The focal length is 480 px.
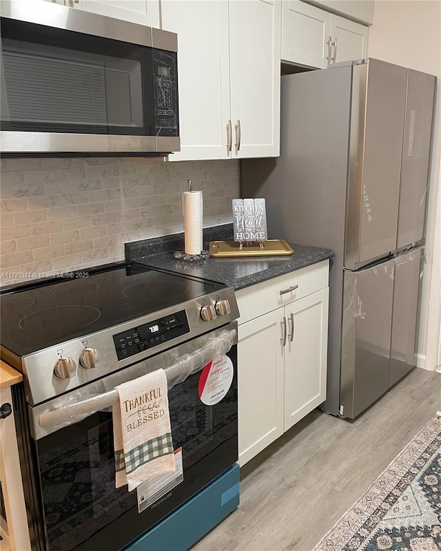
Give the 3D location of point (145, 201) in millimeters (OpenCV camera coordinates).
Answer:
(-346, -340, 2189)

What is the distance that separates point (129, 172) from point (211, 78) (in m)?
0.53

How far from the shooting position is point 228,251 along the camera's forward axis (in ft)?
7.26

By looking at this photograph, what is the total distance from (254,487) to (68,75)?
68.7 inches

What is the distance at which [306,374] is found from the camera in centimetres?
232

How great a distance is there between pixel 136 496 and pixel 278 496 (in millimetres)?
775

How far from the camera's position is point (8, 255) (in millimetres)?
1736

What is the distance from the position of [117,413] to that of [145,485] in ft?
1.05

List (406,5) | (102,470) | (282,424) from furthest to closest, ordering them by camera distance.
(406,5), (282,424), (102,470)

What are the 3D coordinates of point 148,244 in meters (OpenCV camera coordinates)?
(-0.33, -0.14, 2.20)

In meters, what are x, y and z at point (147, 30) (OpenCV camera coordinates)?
(-0.24, -0.81, 1.58)

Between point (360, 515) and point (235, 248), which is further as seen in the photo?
point (235, 248)

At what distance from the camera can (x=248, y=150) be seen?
2.20 meters

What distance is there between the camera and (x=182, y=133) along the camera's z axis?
190cm

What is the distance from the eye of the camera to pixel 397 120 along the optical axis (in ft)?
7.75

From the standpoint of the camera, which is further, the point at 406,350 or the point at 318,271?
the point at 406,350

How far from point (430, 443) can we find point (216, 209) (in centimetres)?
159

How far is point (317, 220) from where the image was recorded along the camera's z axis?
7.77ft

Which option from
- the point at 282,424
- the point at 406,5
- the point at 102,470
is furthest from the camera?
the point at 406,5

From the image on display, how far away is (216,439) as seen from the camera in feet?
5.73

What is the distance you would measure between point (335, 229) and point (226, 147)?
668mm

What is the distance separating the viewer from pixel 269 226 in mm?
2598

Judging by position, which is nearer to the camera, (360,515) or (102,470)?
(102,470)
